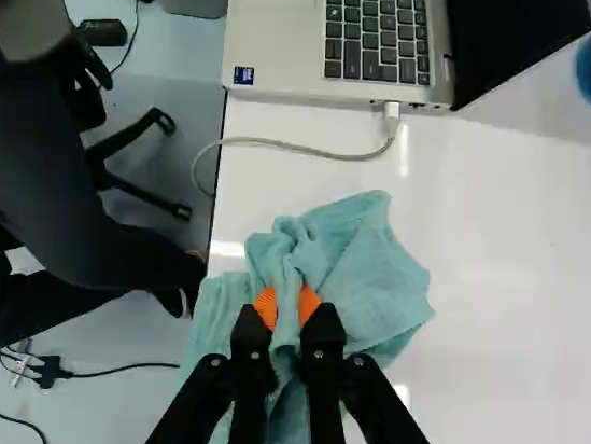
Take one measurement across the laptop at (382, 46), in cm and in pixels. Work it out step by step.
Real size ≈ 26.7 cm
Edges: (225, 46), (561, 46)
Size in pixels = 561 - 225 = 336 px
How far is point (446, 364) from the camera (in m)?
0.222
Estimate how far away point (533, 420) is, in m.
0.219
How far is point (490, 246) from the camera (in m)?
0.239
